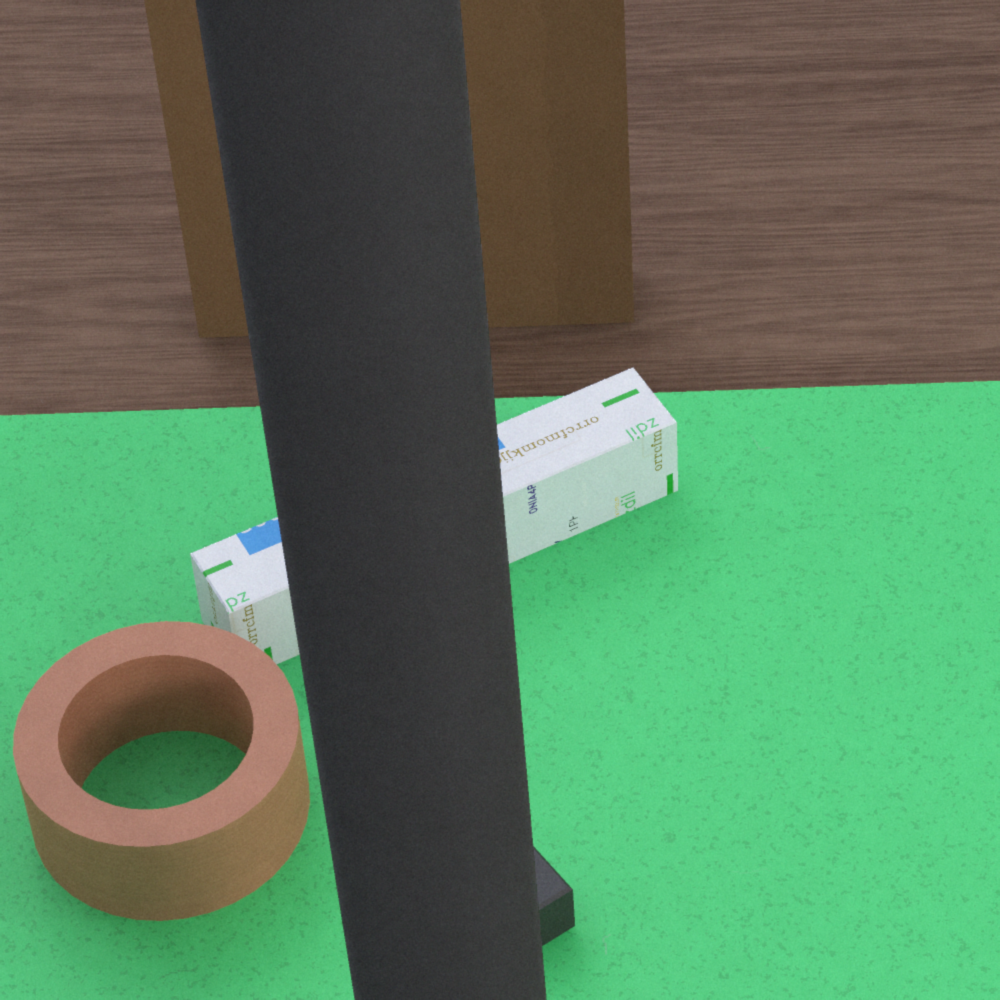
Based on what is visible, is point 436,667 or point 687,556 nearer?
point 436,667

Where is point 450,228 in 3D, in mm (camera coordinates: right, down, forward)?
(-11, -59, 770)

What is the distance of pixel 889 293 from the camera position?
2859 mm

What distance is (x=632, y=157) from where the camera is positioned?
2984 millimetres

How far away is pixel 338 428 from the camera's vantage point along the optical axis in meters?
0.802

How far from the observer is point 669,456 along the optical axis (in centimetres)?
147.4

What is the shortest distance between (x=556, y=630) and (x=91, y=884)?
224 mm

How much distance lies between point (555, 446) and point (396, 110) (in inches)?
28.53

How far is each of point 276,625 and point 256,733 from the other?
0.078 meters

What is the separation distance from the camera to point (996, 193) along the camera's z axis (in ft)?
9.617

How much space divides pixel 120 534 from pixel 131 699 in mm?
114

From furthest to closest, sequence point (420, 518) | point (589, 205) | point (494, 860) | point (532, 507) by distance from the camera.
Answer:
1. point (589, 205)
2. point (532, 507)
3. point (494, 860)
4. point (420, 518)

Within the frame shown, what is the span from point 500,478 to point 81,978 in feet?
1.786

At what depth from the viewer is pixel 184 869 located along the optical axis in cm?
133.5

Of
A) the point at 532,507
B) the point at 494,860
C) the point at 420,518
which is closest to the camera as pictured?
the point at 420,518

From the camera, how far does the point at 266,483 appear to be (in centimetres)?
150.8

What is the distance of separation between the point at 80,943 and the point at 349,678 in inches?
20.14

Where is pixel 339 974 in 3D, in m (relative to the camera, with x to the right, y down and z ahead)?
(-0.061, 0.180, 1.337)

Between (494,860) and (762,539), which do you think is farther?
(762,539)

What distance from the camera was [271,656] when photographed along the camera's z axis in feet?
4.707

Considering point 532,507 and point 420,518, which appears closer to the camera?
point 420,518

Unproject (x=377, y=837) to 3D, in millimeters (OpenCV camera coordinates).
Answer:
(-32, 88, 921)

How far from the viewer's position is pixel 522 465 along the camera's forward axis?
1.448 meters
